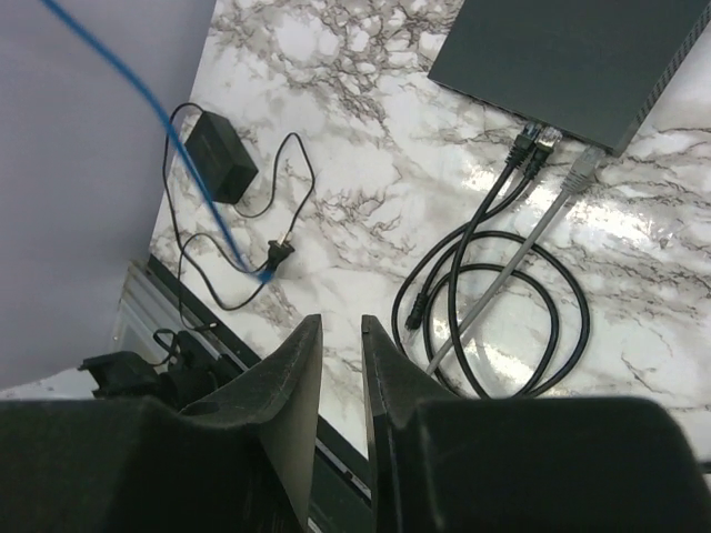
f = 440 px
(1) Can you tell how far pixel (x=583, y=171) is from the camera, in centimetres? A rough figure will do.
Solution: 29cm
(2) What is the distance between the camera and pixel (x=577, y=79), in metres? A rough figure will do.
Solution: 0.28m
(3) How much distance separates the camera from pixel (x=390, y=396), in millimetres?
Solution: 80mm
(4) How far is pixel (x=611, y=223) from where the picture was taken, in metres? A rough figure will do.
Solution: 0.29m
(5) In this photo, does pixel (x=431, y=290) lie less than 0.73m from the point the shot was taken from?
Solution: yes
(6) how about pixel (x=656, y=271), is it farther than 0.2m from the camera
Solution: yes
